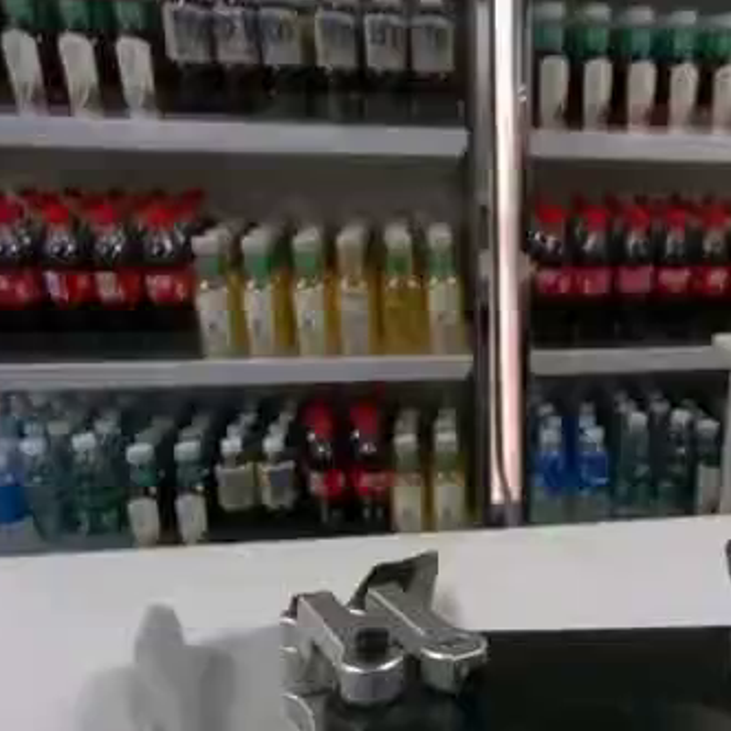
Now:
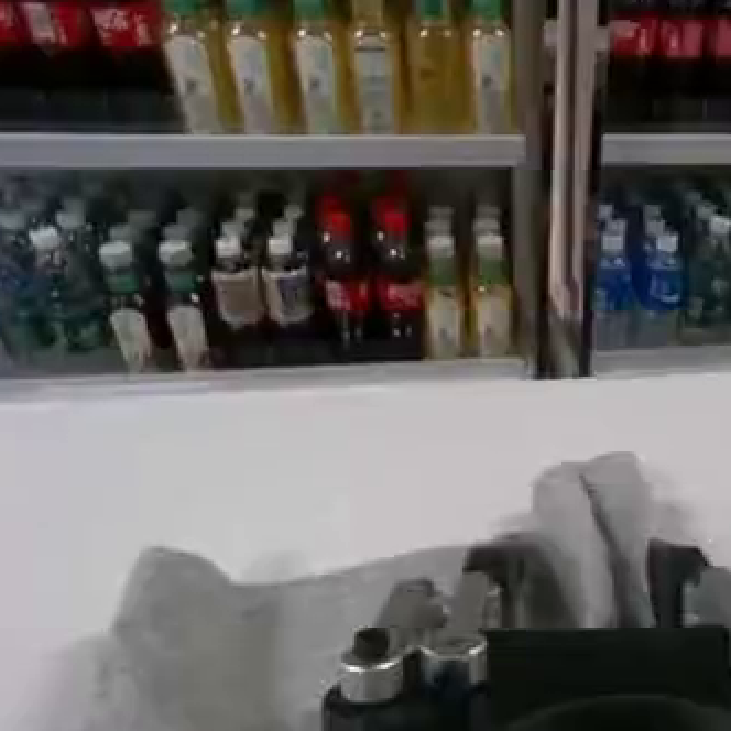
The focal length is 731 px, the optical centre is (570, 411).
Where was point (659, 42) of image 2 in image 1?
[575, 284]
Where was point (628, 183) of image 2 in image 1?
[568, 388]
